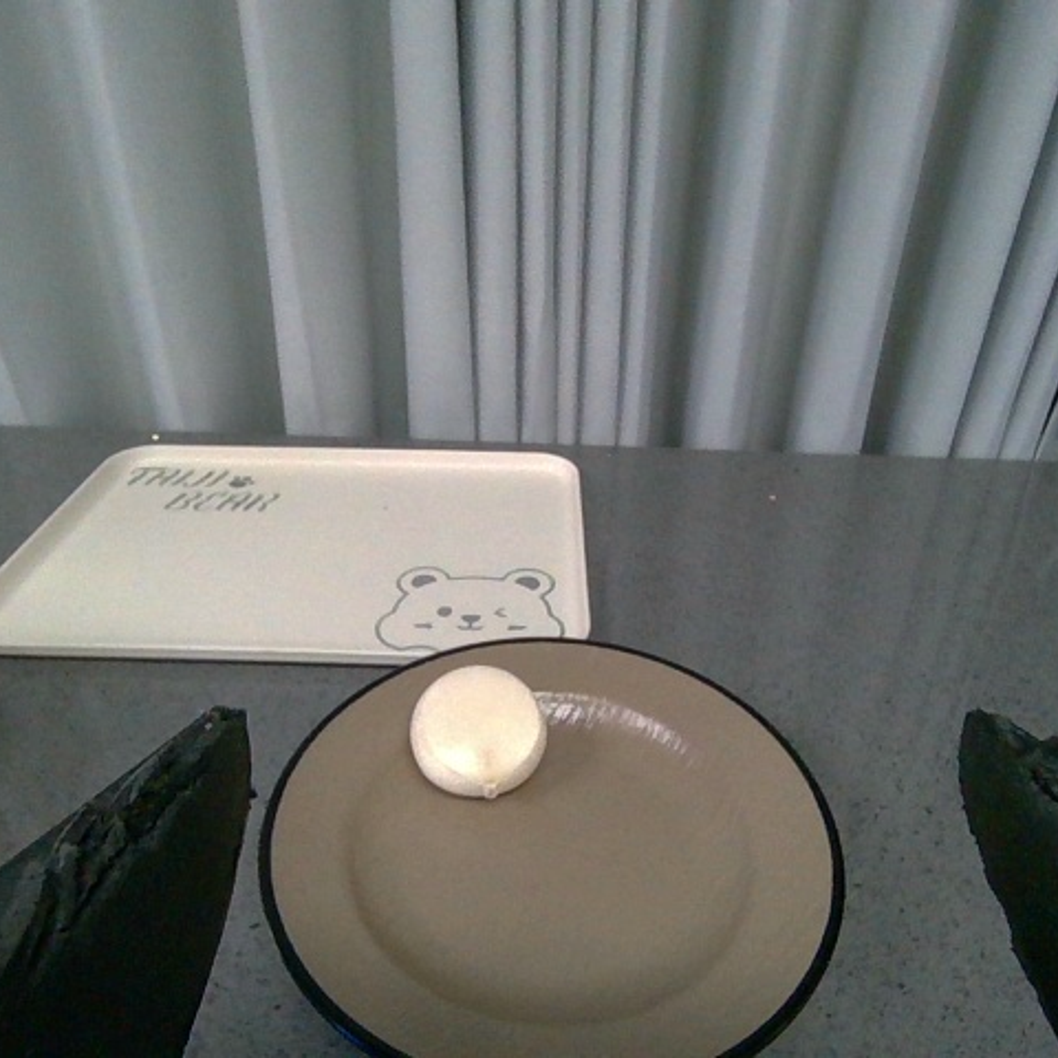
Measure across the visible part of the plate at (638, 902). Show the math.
True span ~ 22.1 cm
Opposite edges: (261, 845), (838, 850)
Apparent span = sqrt((838 - 261)**2 + (850 - 845)**2) = 577 px
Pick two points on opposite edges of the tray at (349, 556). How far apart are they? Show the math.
True span ~ 38.0 cm
Opposite edges: (17, 549), (584, 560)
Apparent span = sqrt((584 - 17)**2 + (560 - 549)**2) = 567 px
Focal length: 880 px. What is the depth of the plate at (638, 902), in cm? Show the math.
Distance = focal length * true span / apparent span = 880 * 22.1 / 577 = 33.7 cm
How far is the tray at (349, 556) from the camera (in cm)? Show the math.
Distance = focal length * true span / apparent span = 880 * 38.0 / 567 = 59.0 cm
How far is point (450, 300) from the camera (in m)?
0.695
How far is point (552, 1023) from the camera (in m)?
0.299
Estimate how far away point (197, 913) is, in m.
0.087
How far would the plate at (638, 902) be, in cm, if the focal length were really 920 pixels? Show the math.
Distance = focal length * true span / apparent span = 920 * 22.1 / 577 = 35.2 cm
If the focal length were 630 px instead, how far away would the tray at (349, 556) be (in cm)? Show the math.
Distance = focal length * true span / apparent span = 630 * 38.0 / 567 = 42.2 cm
